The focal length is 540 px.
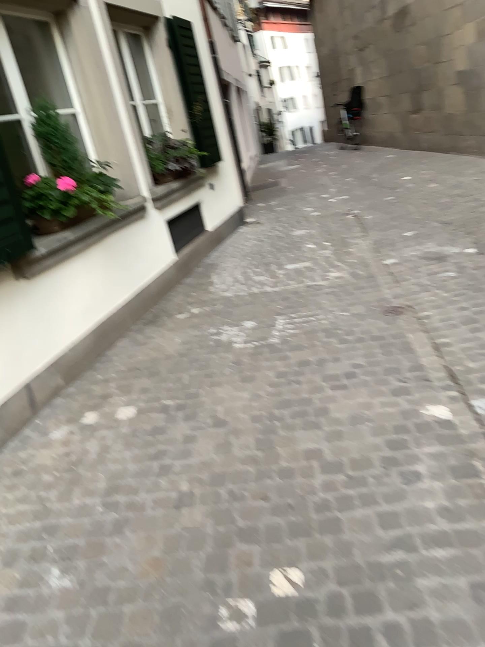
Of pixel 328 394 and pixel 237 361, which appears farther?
pixel 237 361

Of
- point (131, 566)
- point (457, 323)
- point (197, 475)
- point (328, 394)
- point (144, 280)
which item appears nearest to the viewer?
point (131, 566)

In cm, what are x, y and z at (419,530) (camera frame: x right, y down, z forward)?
(60, 72, 184)

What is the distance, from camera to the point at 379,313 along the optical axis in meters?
3.65

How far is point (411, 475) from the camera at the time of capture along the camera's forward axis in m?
2.10

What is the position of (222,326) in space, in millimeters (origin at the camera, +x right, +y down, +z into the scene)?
(-153, 32, 3887)

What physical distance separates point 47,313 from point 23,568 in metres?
1.68

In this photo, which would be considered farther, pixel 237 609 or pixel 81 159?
pixel 81 159

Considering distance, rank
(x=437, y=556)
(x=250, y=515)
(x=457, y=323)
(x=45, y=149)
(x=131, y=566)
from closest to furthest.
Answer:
(x=437, y=556) → (x=131, y=566) → (x=250, y=515) → (x=457, y=323) → (x=45, y=149)

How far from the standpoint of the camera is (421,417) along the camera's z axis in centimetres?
244

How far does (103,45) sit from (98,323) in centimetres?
219

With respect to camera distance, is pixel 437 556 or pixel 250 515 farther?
pixel 250 515

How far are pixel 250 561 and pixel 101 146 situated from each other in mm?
3621

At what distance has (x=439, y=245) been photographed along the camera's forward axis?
478 cm

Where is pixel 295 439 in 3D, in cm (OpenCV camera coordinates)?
(24, 54, 245)

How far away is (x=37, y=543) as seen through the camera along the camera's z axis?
2.09 metres

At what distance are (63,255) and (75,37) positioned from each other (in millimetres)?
1860

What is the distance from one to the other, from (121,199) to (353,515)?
11.0 feet

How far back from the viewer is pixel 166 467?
240 cm

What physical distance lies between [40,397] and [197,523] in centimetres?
154

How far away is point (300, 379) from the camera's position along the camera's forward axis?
296cm

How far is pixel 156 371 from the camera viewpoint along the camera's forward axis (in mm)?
3357

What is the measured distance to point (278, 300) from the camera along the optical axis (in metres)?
4.22
